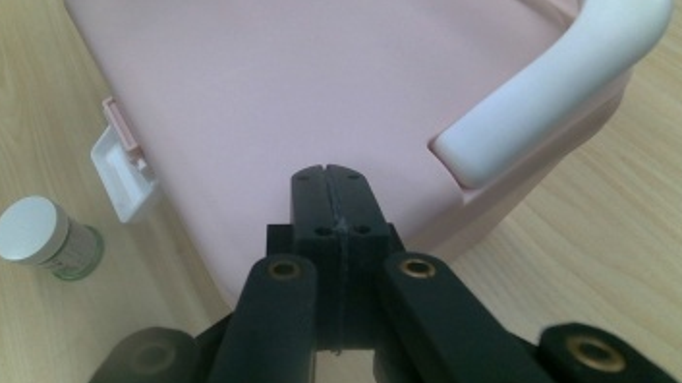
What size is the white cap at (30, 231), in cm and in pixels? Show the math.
Physical span ~ 3.9 cm
Opposite edges: (16, 261), (47, 199)
Span in the image = sqrt((47 - 16)**2 + (261 - 199)**2) = 69 px
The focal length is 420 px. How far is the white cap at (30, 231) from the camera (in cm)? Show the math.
Distance from the camera = focal length * physical span / span in the image = 420 * 3.9 / 69 = 23.7 cm
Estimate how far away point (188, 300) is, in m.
0.27
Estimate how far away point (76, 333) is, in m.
0.27
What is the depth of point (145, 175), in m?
0.18
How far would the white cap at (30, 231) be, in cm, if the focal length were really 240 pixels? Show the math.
Distance from the camera = focal length * physical span / span in the image = 240 * 3.9 / 69 = 13.6 cm
